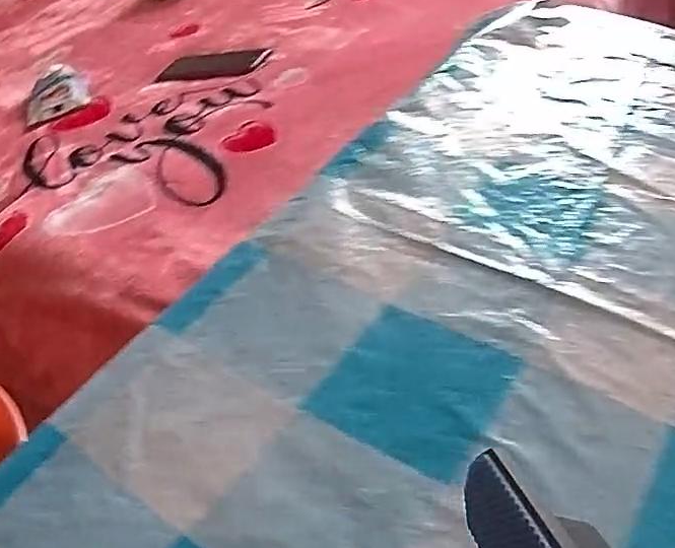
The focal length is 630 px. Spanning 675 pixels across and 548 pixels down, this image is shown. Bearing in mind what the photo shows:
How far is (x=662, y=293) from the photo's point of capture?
223mm

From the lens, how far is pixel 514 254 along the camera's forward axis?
24.7 centimetres

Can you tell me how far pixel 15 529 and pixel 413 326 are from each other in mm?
154

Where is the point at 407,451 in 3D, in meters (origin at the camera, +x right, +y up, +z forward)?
(0.023, -0.054, 0.187)

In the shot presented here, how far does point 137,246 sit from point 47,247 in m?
0.081

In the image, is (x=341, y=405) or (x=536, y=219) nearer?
(x=341, y=405)

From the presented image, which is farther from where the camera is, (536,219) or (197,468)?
(536,219)

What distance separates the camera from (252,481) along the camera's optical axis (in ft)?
0.600

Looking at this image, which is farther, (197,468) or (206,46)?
(206,46)

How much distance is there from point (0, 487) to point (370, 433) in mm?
127

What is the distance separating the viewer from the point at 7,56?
1.015 m

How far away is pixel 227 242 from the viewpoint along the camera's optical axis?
1.431 ft

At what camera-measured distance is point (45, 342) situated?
42.7 cm

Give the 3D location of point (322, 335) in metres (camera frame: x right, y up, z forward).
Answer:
(-0.005, -0.022, 0.224)

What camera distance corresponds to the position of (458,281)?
23.8 centimetres

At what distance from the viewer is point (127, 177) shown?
528 mm

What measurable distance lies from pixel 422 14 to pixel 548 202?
55.0 cm

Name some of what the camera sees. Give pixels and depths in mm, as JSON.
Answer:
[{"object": "checked cloth", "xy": [527, 375], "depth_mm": 204}]
